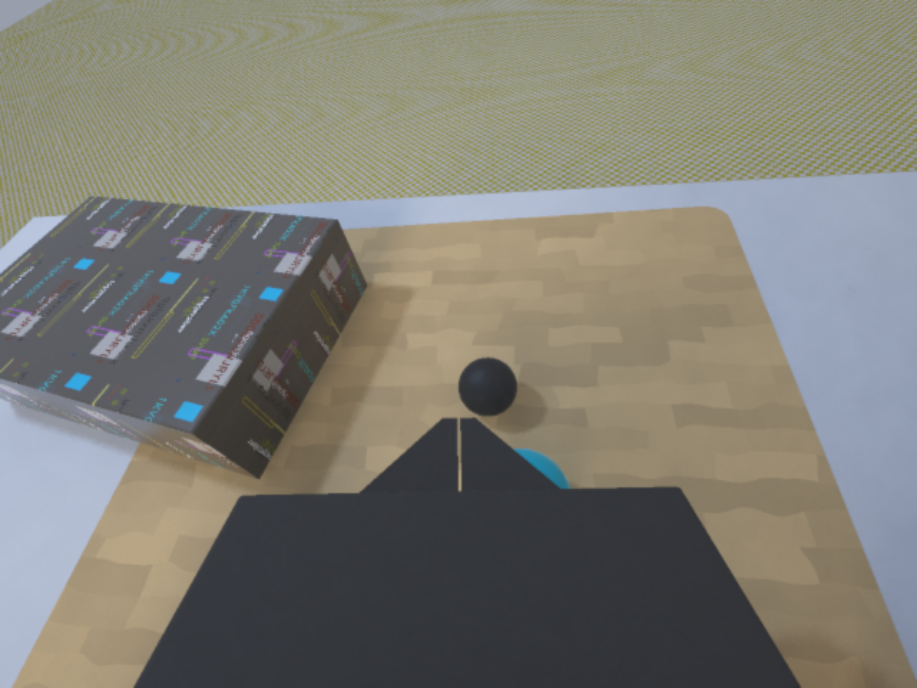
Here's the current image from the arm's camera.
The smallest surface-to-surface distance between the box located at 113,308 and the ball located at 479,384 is 8.0cm.
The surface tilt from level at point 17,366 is 0 degrees.
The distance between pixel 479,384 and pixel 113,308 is 18.0cm.
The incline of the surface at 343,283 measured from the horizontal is 90 degrees.
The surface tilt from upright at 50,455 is 90 degrees.
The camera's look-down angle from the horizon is 53 degrees.
